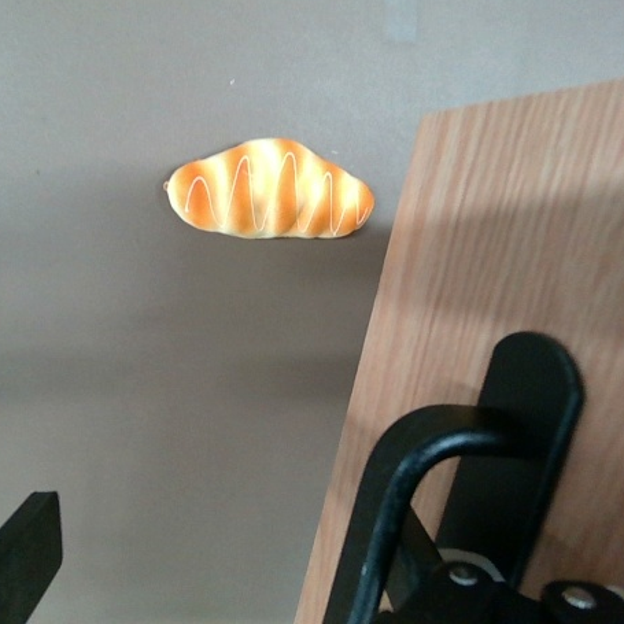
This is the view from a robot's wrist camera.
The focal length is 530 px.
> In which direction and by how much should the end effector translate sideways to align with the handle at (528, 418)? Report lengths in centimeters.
8.0 right
